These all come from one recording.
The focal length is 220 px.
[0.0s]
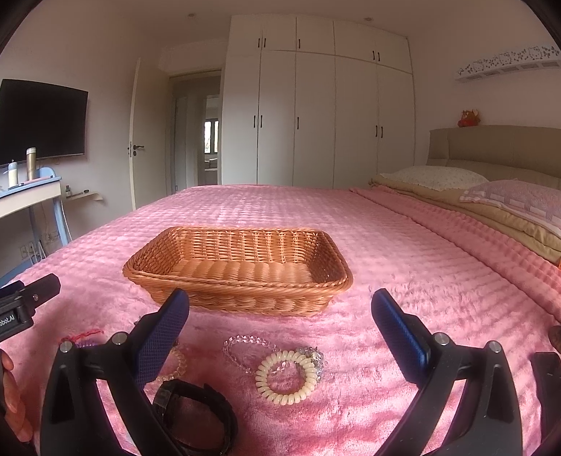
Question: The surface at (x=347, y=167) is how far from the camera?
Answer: 2.13 m

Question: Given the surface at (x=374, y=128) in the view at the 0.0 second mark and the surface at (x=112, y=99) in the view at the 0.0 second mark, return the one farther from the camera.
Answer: the surface at (x=374, y=128) in the view at the 0.0 second mark

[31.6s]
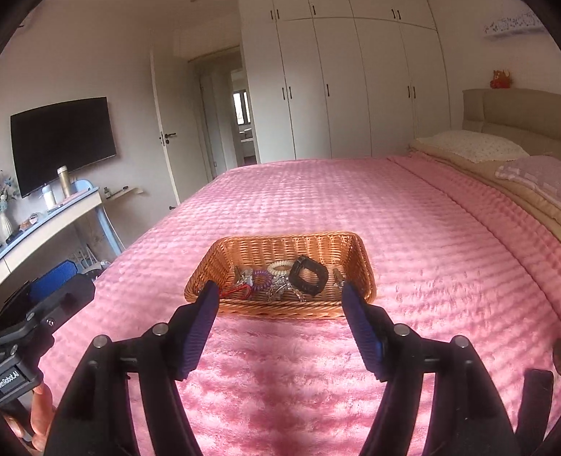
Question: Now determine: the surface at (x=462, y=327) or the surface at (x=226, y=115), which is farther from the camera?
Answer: the surface at (x=226, y=115)

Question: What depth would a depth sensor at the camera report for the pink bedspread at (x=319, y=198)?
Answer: 0.76 m

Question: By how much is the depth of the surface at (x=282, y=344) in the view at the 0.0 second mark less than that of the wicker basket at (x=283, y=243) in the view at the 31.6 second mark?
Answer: 0.23 m

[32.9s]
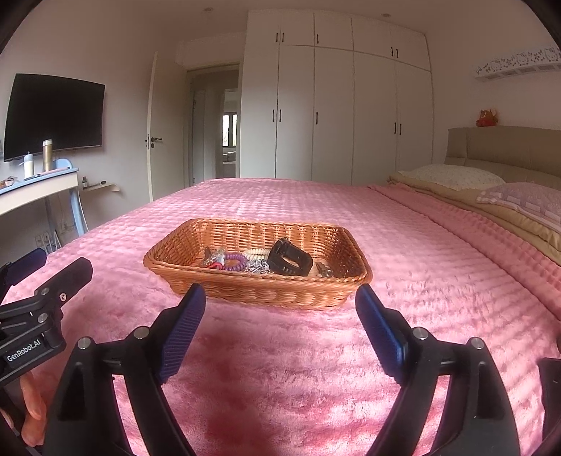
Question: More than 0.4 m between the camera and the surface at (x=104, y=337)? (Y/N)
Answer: N

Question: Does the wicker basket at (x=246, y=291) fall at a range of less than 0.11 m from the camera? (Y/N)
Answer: N

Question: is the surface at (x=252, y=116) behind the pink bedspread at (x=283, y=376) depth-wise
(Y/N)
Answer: Y

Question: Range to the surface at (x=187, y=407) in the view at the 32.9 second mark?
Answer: 0.13 m

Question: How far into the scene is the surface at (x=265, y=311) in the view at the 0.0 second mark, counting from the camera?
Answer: 0.27 m

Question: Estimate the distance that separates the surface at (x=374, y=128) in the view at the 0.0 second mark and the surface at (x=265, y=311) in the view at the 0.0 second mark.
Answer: 2.30 m

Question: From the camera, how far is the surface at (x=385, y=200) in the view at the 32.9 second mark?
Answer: 0.98 m

